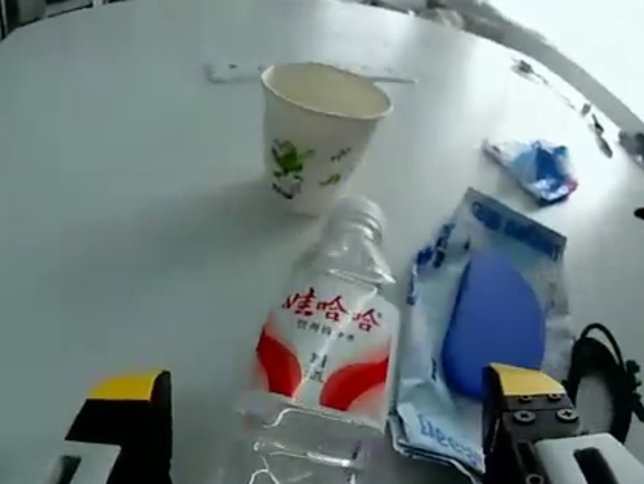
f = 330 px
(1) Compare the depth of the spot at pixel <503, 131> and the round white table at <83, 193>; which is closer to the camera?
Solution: The round white table at <83, 193>.
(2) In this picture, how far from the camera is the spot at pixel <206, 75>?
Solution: The spot at pixel <206, 75> sits about 0.318m away.
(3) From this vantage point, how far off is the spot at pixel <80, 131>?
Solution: About 0.222m.
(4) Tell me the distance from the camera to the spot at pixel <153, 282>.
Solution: Somewhere near 0.160m.
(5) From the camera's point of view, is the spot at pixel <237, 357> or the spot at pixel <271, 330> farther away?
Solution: The spot at pixel <237, 357> is more distant.
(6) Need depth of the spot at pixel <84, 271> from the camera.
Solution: I'd estimate 0.151m.
